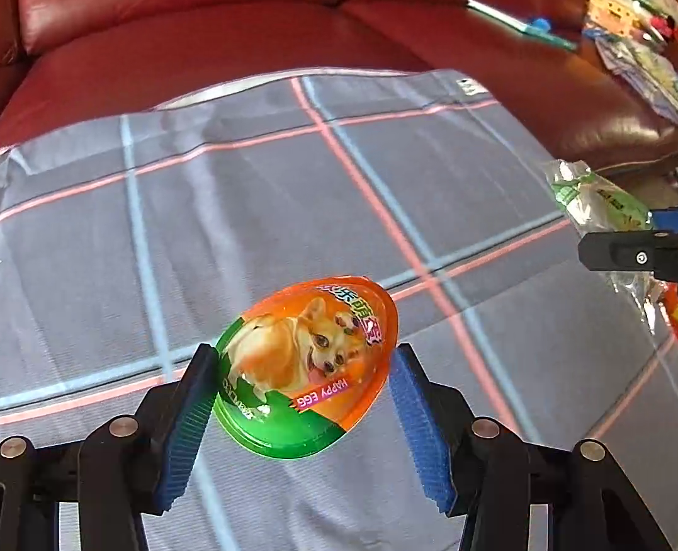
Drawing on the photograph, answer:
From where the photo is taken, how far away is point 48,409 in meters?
0.16

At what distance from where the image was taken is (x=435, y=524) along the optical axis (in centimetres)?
16.4

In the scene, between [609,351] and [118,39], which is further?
[118,39]

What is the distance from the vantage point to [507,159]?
33.2cm

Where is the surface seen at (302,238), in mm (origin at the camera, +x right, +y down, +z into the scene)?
(-23, -23, 246)

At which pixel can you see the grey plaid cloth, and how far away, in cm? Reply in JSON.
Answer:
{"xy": [124, 240], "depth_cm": 22.4}

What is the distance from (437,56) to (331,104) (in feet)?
1.28

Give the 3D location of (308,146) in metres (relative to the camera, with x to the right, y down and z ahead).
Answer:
(-0.024, -0.103, 0.296)

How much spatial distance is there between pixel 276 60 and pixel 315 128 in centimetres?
25.7

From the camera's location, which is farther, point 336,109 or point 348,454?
point 336,109

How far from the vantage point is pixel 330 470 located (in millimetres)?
174

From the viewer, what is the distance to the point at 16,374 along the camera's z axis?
162 mm

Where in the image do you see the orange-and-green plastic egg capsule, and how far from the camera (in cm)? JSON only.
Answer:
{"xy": [307, 363], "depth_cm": 10.3}

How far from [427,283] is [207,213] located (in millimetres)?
151

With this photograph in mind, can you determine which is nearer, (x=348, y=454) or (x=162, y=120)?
(x=348, y=454)

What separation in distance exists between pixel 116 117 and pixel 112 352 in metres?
0.22

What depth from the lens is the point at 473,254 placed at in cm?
26.1

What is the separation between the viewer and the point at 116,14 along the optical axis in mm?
521

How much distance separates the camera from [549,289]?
25.6 centimetres
